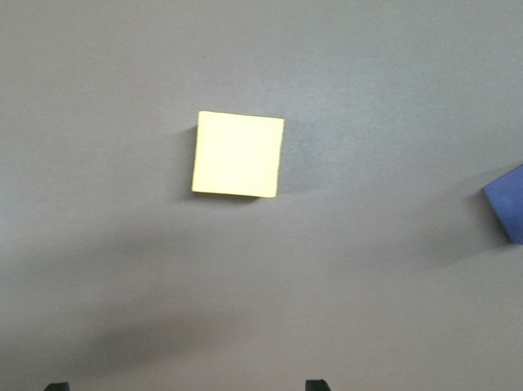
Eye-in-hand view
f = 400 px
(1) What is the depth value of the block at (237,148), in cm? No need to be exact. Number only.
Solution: 30
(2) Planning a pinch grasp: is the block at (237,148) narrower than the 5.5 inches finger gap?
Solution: yep
